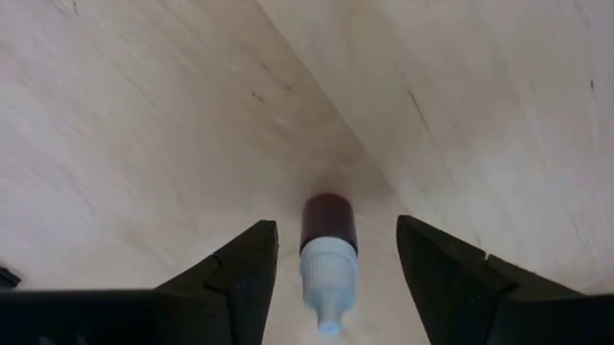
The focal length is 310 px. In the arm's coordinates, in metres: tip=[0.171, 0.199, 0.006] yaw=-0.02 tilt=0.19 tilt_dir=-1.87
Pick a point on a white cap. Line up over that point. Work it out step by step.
White cap: at (328, 251)
Where the gripper would land: (338, 226)
Offset right in the image ≈ -0.003 m
Offset up in the image ≈ 0.004 m
Image right, in the arm's axes = (cos(yaw), sin(yaw)) = (cos(-0.02), sin(-0.02)) = (1.000, -0.020)
Image up, in the arm's axes = (-sin(yaw), cos(yaw)) = (0.020, 1.000)
Move = offset right * image right + offset up * image up = -0.003 * (1.000, -0.020) + 0.004 * (0.020, 1.000) = (-0.003, 0.004) m
Target = tip + move = (0.171, 0.199) + (-0.003, 0.004) = (0.168, 0.203) m
Distance to move = sqrt((-0.003)^2 + 0.004^2) = 0.005 m
Already lined up (within 0.02 m)? 0.005 < 0.02, so yes
